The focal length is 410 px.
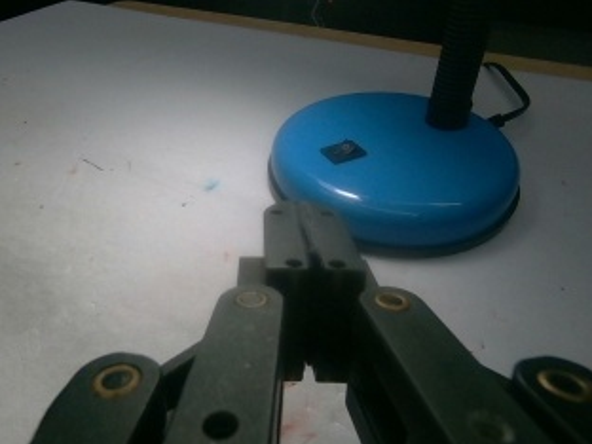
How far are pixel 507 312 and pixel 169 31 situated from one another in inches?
18.25

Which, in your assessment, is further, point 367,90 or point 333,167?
point 367,90

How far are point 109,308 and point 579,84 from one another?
0.401 metres

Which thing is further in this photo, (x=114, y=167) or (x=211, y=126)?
(x=211, y=126)

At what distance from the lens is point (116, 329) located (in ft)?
0.557

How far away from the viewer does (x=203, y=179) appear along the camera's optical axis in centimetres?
25.3

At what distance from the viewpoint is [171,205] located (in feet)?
0.766

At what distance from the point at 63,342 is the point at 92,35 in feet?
1.421

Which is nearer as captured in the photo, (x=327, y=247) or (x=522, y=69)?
(x=327, y=247)

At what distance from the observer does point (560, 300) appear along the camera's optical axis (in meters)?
0.187

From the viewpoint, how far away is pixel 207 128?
0.994 feet

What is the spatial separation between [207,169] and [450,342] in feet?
0.723

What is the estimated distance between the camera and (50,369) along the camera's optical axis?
15.5 cm

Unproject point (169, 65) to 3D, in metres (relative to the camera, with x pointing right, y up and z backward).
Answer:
(-0.124, 0.154, -0.396)

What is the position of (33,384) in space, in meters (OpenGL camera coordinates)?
(-0.101, -0.062, -0.150)

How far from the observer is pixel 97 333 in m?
0.168

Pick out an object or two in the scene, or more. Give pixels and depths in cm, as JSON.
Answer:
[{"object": "small black switch", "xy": [342, 148], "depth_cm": 23.0}]

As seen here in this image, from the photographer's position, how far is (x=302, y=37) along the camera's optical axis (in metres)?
0.461
